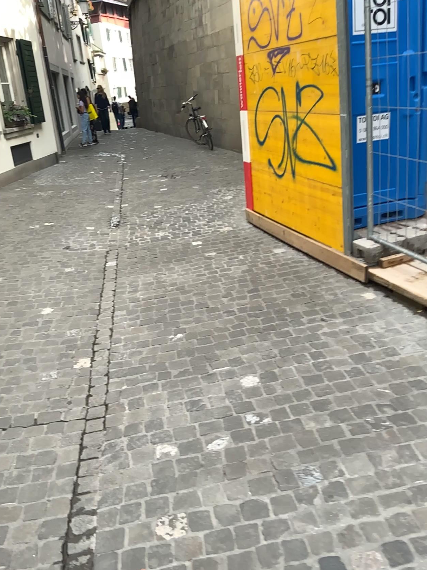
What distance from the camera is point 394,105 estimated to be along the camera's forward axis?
4.51 m

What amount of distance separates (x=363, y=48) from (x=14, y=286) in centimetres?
338

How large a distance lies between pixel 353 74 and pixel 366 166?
0.76m

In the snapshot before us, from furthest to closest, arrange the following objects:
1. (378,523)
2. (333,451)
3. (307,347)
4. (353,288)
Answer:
(353,288) → (307,347) → (333,451) → (378,523)

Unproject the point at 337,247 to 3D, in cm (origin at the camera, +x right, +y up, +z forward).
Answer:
(95, 28, 412)

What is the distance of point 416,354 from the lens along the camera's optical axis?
2.86 metres

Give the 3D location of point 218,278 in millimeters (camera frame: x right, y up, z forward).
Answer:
(39, 52, 4297)

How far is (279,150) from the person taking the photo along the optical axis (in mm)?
4790

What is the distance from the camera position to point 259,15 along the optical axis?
476 centimetres

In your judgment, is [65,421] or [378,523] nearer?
[378,523]

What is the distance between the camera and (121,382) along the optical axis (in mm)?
2945

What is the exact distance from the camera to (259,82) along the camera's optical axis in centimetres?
498

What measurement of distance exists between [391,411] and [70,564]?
4.81 feet

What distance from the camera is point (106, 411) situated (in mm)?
2704

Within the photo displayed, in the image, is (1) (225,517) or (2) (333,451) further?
(2) (333,451)

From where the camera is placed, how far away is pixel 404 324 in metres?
3.21

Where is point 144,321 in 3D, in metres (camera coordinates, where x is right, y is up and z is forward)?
(-0.47, -0.25, 3.67)

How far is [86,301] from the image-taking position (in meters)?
4.10

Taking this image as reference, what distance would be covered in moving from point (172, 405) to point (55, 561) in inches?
37.9

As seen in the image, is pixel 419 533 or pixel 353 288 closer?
pixel 419 533

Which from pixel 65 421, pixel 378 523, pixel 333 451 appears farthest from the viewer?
pixel 65 421

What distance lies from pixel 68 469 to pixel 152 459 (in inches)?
14.1

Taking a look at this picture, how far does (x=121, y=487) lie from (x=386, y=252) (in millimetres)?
2585
